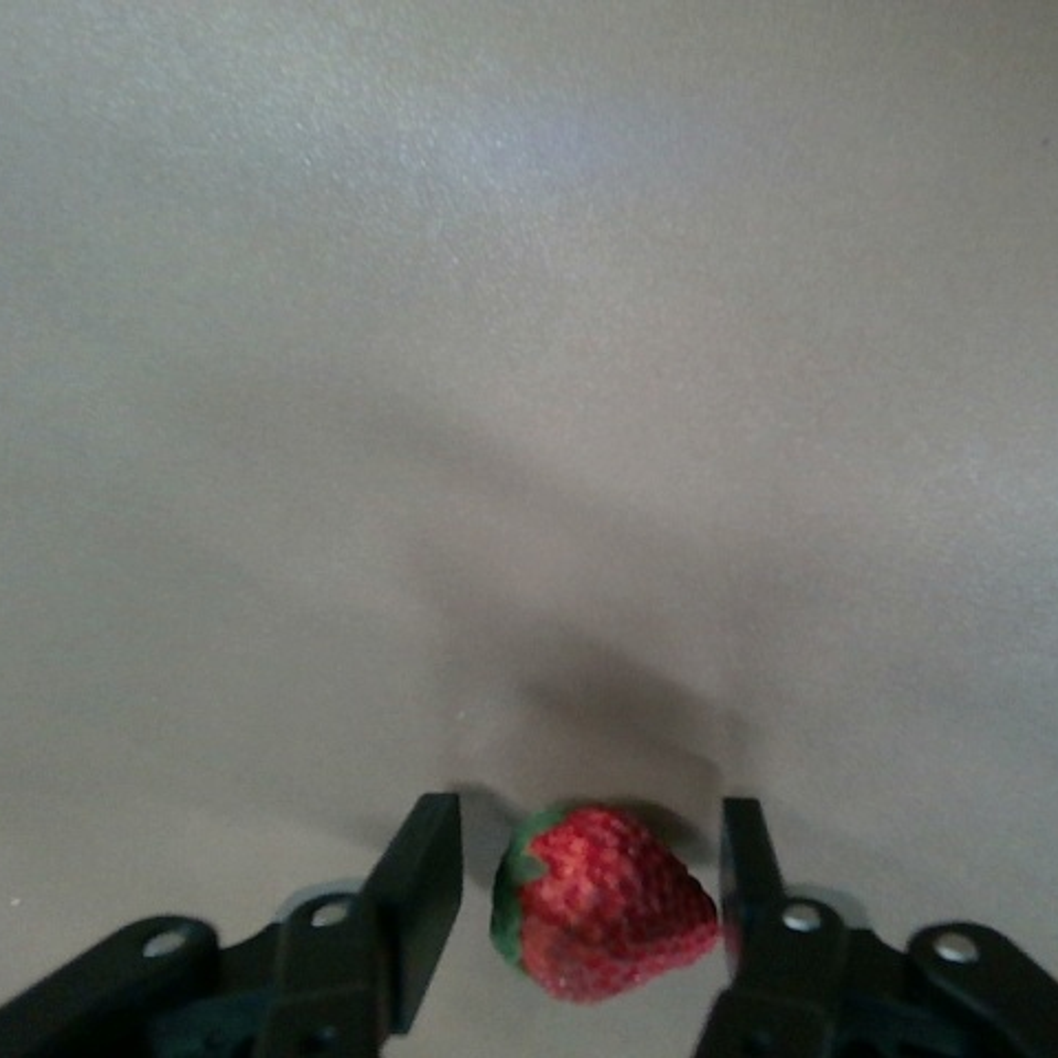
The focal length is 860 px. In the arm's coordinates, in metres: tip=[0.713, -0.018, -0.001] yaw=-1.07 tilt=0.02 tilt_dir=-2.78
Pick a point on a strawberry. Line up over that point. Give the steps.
Strawberry: pixel (598, 909)
Spot straight below the gripper: (595, 842)
Gap right in the picture ≈ 0.001 m
Gap up in the picture ≈ 0.000 m
Picture right, in the arm's axes = (cos(yaw), sin(yaw)) = (cos(-1.07), sin(-1.07)) = (0.480, -0.877)
Picture up, in the arm's axes = (-sin(yaw), cos(yaw)) = (0.877, 0.480)
Move = gap right × picture right + gap up × picture up = 0.001 × (0.480, -0.877) + 0.000 × (0.877, 0.480) = (0.000, -0.001) m
Goal = tip + move = (0.713, -0.018) + (0.000, -0.001) = (0.713, -0.019) m
Distance to move = √(0.000² + (-0.001)²) = 0.001 m
Lined up to begin with (within 0.02 m)? 0.001 < 0.02, so yes
